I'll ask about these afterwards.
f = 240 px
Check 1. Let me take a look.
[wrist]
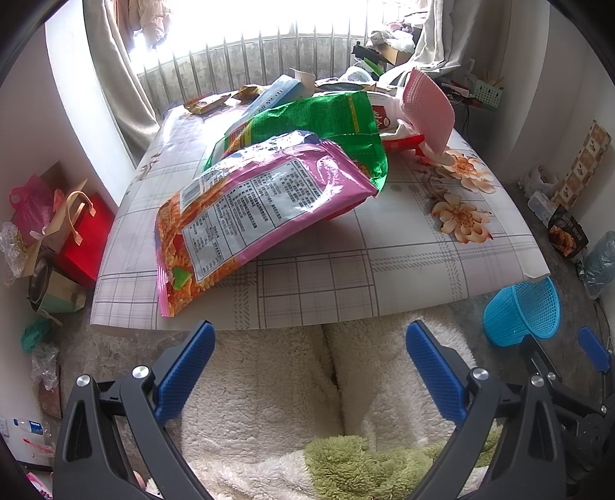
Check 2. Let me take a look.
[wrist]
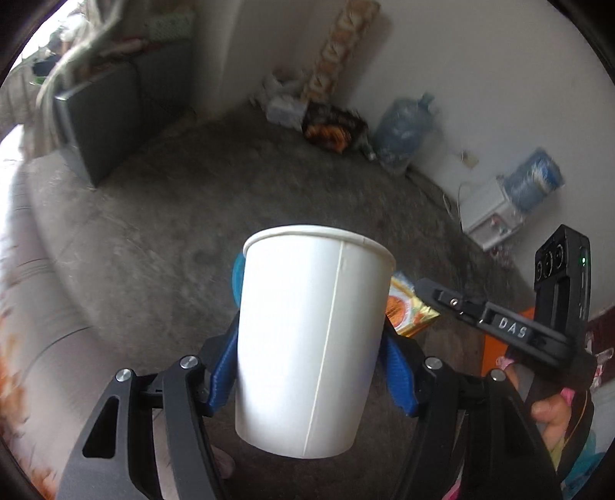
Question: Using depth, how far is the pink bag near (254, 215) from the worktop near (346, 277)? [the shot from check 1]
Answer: 3.4 in

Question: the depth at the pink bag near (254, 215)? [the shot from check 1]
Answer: 6.5 in

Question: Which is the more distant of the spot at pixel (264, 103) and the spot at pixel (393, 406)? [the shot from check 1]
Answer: the spot at pixel (264, 103)

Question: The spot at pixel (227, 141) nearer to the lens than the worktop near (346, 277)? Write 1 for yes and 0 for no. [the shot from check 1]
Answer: 0

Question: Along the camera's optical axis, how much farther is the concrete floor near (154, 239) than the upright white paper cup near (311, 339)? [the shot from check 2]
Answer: 19.6 in

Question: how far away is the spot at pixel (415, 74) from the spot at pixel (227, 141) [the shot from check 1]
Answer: 9.8 in

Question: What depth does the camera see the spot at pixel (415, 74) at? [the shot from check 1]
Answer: 7.9 in

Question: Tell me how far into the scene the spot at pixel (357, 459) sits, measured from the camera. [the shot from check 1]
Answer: 5.1 in

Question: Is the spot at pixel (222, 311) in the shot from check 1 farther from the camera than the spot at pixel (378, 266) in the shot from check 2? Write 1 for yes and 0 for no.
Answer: 1

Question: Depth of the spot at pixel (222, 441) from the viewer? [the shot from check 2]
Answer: 16.6 in

